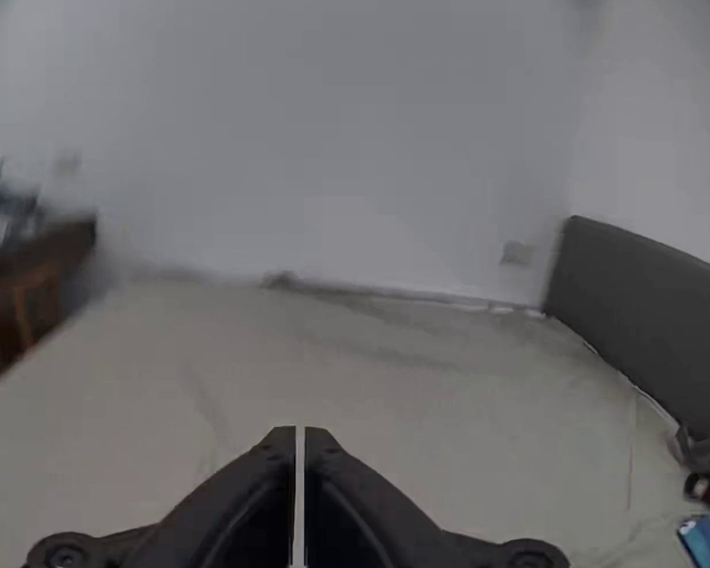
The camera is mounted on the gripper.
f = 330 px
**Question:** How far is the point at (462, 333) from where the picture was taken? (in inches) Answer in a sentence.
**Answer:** From where the picture was taken, the point at (462, 333) is about 48.2 in away.

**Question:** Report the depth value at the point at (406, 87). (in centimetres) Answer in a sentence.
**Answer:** Looking through the camera, the point at (406, 87) is about 118.9 cm away.

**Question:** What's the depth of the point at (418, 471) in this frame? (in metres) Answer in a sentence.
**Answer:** The range from the camera to the point at (418, 471) is 0.581 m.

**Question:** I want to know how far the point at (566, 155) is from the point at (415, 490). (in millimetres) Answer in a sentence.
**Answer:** The distance separating the point at (566, 155) and the point at (415, 490) is roughly 1600 mm.

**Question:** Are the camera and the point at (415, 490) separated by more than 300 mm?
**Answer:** yes

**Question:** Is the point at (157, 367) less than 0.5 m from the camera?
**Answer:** no

